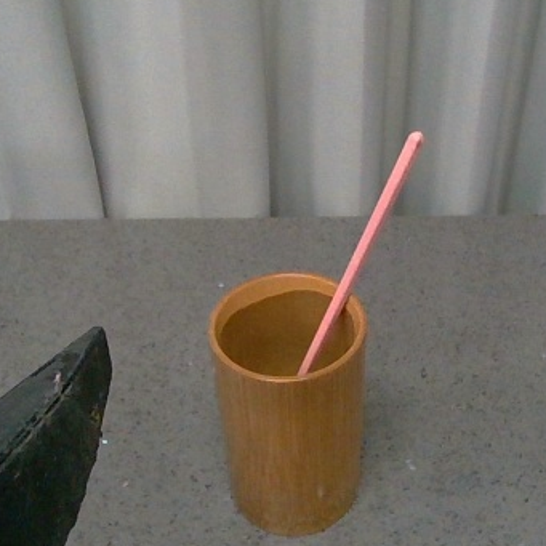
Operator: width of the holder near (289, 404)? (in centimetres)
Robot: About 7.5 cm.
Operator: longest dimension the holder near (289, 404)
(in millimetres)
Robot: Around 146 mm long.
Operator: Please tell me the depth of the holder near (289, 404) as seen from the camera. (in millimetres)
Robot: 305 mm.
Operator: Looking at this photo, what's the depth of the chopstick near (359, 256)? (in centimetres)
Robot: Roughly 33.0 cm from the viewpoint.
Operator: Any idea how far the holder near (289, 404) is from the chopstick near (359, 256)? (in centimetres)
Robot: About 8.1 cm, straight-line.
